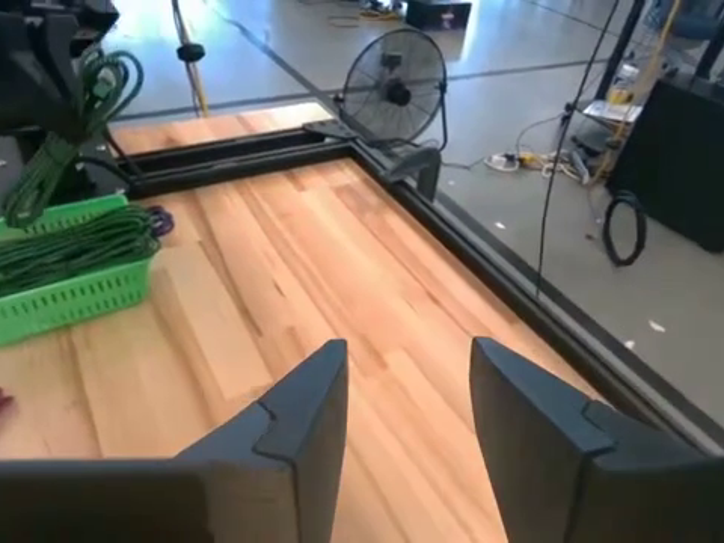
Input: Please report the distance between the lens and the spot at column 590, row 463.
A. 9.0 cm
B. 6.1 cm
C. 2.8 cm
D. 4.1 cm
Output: B.
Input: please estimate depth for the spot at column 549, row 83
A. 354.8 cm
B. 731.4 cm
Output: A.
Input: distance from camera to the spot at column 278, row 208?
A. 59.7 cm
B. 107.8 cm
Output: A.
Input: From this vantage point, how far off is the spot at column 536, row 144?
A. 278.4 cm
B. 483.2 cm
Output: A.
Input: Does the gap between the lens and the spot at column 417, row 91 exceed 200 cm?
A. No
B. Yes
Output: B.
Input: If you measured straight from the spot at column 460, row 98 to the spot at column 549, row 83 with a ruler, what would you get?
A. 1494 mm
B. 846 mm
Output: B.
